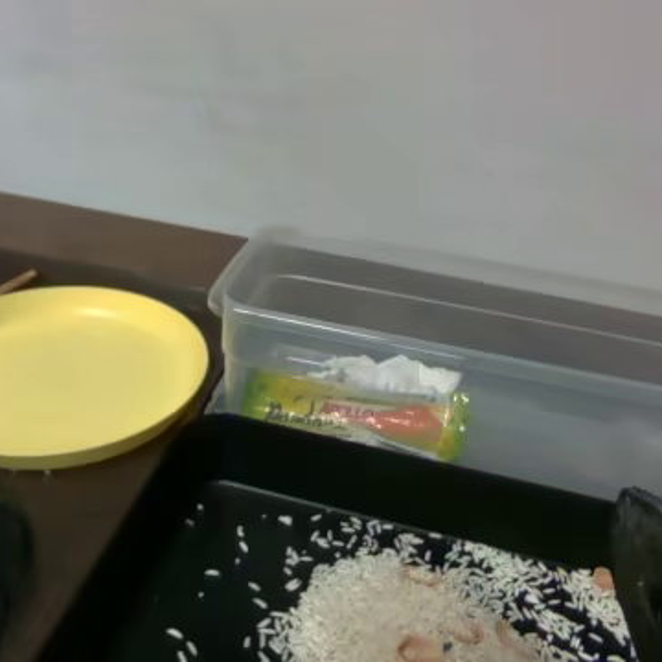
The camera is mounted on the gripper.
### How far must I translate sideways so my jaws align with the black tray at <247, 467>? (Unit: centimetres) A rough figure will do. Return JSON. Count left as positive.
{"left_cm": 3}

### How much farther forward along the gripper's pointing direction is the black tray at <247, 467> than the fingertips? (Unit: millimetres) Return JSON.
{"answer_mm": 189}

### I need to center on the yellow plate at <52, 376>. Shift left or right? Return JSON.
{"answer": "left"}

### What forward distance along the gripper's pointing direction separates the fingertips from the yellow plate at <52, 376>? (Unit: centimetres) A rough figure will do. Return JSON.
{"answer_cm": 27}

